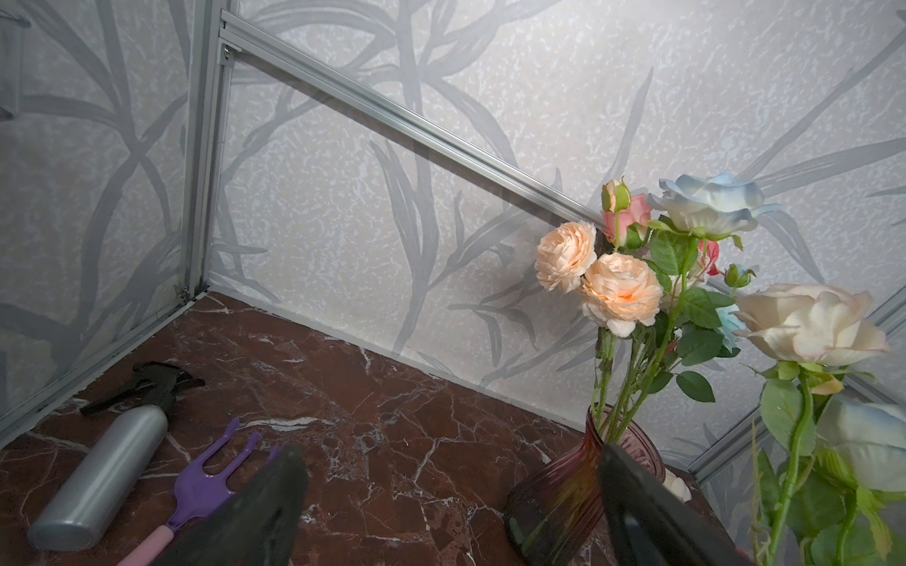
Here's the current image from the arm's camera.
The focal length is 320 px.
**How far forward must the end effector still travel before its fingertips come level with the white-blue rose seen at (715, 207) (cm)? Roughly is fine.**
Roughly 21 centimetres.

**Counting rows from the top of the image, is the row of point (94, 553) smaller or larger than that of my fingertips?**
Larger.

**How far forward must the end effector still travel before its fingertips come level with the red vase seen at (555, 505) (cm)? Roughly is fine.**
Roughly 18 centimetres.

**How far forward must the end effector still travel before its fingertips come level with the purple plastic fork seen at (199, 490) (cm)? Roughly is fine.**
Roughly 14 centimetres.

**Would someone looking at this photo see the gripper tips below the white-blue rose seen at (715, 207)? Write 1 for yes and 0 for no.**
1.

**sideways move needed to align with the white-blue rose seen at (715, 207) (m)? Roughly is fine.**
0.23 metres right.

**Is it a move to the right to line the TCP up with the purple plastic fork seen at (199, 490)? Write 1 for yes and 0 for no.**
0

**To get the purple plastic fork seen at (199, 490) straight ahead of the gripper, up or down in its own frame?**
Down.

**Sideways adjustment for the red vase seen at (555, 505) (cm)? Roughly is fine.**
14 centimetres right.

